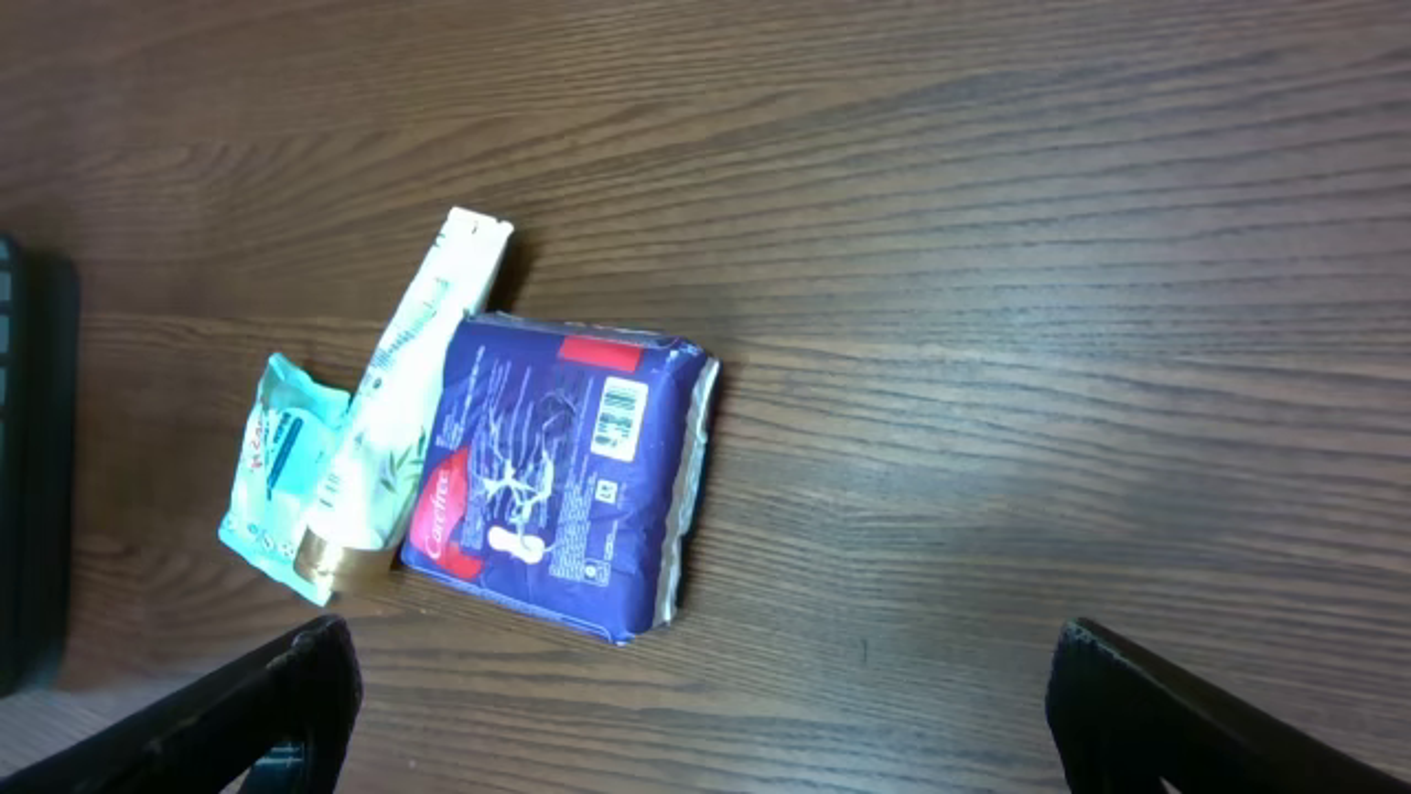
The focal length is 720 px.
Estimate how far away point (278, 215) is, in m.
0.468
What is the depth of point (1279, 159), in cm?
26.8
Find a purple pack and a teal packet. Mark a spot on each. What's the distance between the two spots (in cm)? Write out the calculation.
Purple pack: pixel (565, 451), depth ≈ 30.2 cm
Teal packet: pixel (296, 415), depth ≈ 40.5 cm
Difference across the image ≈ 17.3 cm
Depth difference = 40.5 − 30.2 = 10.3 cm
Total distance = √(difference across the image² + depth difference²) = √(17.3² + 10.3²) = 20.1 cm
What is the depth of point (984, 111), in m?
0.308
